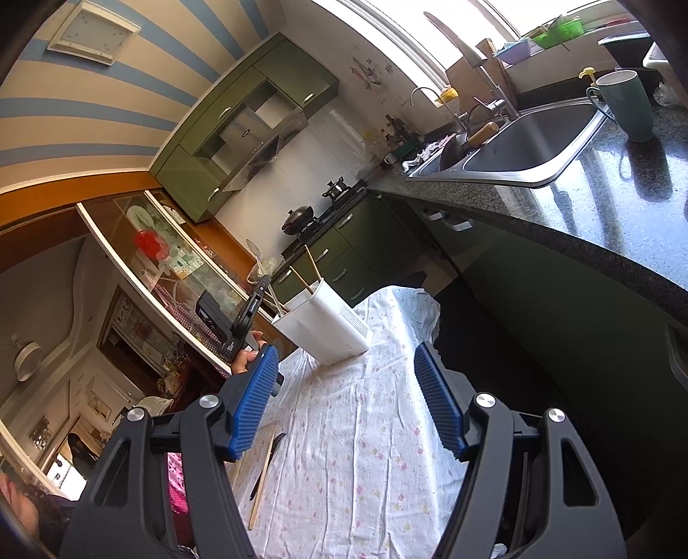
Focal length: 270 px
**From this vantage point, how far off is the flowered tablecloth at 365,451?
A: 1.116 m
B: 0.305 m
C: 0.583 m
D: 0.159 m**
B: 0.305 m

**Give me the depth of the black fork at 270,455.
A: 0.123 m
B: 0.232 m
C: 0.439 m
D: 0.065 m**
C: 0.439 m

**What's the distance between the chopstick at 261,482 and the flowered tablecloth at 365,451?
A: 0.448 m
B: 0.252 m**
B: 0.252 m

